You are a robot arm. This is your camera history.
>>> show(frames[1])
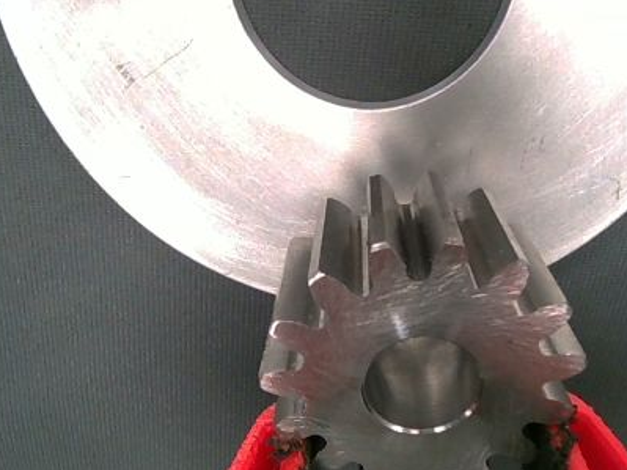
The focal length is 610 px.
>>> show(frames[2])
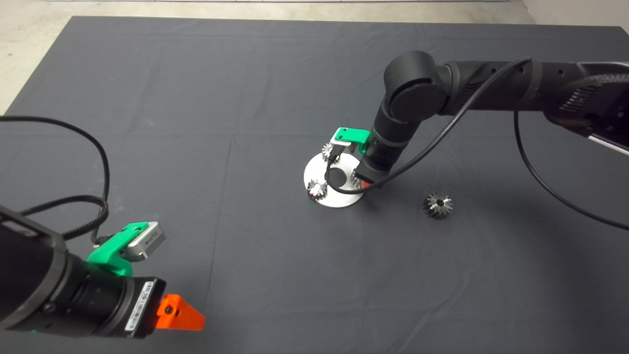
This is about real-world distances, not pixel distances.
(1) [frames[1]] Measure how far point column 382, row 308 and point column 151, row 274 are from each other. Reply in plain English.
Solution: Point column 382, row 308 and point column 151, row 274 sit about 3.2 inches from each other.
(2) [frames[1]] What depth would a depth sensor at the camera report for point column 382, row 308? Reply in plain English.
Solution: Point column 382, row 308 has a depth from the camera of 2.8 inches.
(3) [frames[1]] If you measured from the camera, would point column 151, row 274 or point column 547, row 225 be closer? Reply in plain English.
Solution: Comparing point column 151, row 274 and point column 547, row 225, the smaller distance from the camera belongs to point column 547, row 225.
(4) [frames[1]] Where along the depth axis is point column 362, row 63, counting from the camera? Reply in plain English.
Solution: Judging by eye, point column 362, row 63 is 4.5 inches from the camera.
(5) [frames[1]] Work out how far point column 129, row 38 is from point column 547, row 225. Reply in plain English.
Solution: The estimated distance from point column 547, row 225 to point column 129, row 38 is 3.4 inches.
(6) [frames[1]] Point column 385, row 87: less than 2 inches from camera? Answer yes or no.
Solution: no
